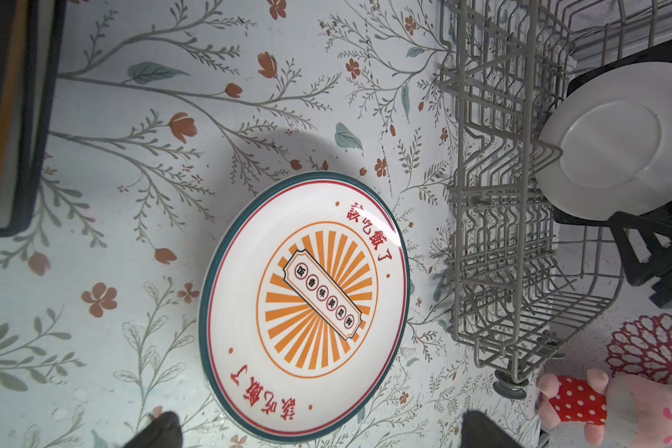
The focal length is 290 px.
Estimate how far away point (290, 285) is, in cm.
20.3
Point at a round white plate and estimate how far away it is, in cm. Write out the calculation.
Pixel: (635, 129)
Opposite edges: (597, 77), (661, 205)
Span in the image = sqrt((661 - 597)^2 + (205 - 77)^2) = 143 px
Physical span: about 15.9 cm
Distance = focal length * physical span / span in the image = 290 * 15.9 / 143 = 32.2 cm
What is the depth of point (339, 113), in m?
0.236
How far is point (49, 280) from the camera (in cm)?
14.8
